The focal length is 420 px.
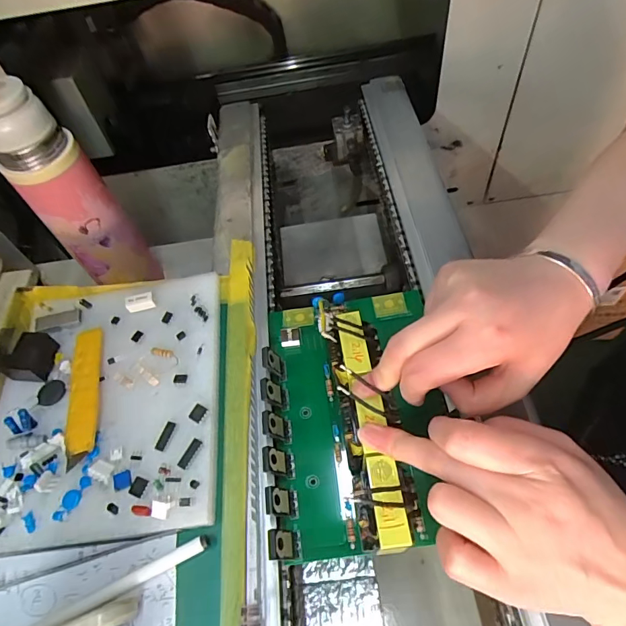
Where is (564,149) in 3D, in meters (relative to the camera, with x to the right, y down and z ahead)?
(0.363, -0.235, 0.613)

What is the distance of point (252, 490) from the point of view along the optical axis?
0.254m

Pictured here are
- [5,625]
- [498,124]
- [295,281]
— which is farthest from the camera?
[498,124]

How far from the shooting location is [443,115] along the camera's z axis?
54.6 centimetres

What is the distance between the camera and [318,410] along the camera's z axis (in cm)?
29.9

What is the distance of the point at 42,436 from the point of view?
287mm

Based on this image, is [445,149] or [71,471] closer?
[71,471]

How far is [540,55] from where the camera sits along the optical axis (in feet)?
1.657

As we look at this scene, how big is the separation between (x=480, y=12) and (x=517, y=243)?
0.401m

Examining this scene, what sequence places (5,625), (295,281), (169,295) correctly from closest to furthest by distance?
(5,625)
(169,295)
(295,281)

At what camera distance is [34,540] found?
0.256m

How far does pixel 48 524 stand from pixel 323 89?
2.819 ft

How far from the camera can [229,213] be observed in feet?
1.321

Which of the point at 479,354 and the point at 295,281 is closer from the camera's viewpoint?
the point at 479,354

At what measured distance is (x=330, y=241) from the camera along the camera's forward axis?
522 millimetres

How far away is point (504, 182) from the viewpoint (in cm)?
65.2

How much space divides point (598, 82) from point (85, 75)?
2.348 ft

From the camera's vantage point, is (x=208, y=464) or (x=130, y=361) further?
(x=130, y=361)

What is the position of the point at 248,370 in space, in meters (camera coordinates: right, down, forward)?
(-0.046, 0.041, 0.302)

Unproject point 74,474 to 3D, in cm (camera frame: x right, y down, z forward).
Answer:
(-15.2, 10.3, 27.1)

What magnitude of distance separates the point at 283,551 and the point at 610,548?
157 millimetres

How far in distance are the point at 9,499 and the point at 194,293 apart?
178 mm

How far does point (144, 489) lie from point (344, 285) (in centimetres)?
26.3
